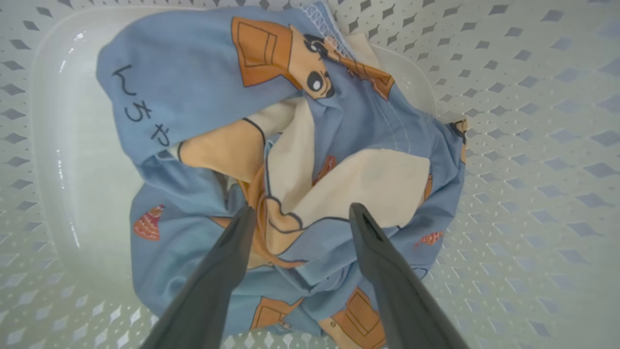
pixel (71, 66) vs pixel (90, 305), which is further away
pixel (90, 305)
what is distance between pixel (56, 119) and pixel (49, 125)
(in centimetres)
approx. 0.4 centimetres
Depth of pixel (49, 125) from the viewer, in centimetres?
approx. 10.8 centimetres
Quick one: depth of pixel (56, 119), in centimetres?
approx. 10.9 centimetres
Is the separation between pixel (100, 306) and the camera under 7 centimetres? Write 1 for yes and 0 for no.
0
